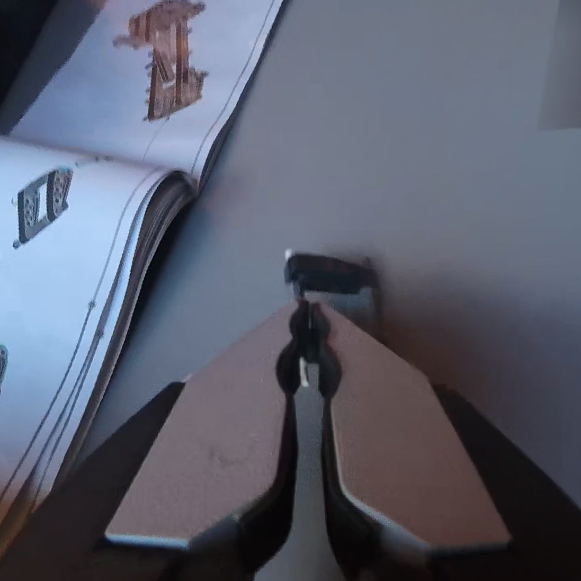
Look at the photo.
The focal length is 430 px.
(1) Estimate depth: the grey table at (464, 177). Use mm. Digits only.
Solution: 207
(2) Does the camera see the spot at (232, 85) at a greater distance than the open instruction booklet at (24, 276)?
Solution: Yes
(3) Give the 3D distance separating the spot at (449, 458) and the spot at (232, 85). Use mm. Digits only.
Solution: 246
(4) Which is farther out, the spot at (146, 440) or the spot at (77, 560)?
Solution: spot at (146, 440)
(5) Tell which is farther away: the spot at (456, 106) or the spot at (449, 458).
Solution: spot at (456, 106)
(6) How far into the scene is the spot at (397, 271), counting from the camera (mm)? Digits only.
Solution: 187
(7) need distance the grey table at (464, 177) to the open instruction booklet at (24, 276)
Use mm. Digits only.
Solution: 205
